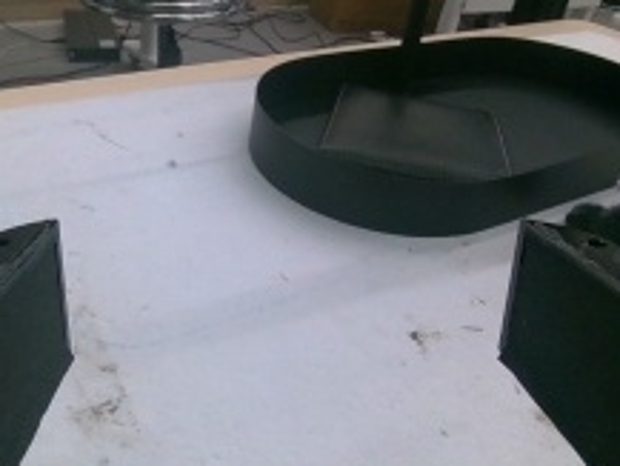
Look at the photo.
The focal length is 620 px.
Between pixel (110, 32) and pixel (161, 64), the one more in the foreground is pixel (161, 64).
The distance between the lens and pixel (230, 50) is 2317 millimetres.
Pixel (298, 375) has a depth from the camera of 217 millimetres.
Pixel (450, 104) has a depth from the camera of 445 millimetres.
